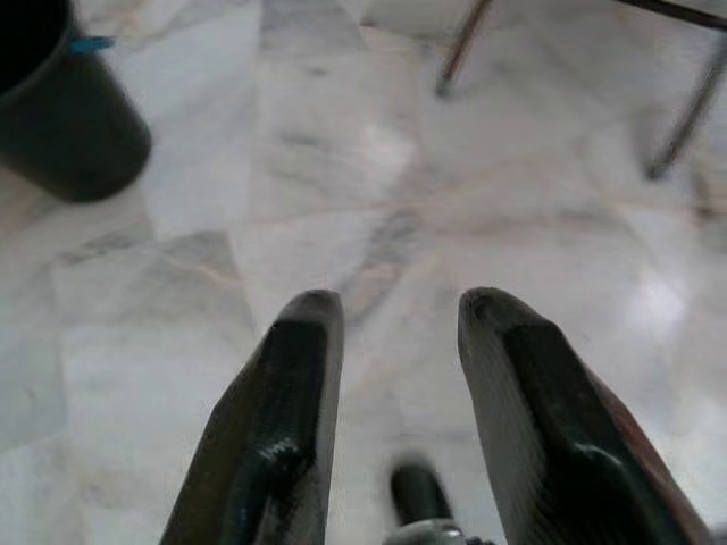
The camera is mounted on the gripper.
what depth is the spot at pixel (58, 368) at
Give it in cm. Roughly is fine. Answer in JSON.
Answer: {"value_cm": 79}
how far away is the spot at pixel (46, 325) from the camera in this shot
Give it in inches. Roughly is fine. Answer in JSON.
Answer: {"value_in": 32}
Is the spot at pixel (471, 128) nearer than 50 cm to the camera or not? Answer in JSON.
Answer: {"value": false}
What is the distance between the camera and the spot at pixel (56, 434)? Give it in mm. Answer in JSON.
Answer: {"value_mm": 745}
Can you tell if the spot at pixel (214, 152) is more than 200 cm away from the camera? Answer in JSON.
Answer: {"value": false}
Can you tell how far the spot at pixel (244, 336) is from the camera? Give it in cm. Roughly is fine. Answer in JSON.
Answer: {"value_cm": 76}
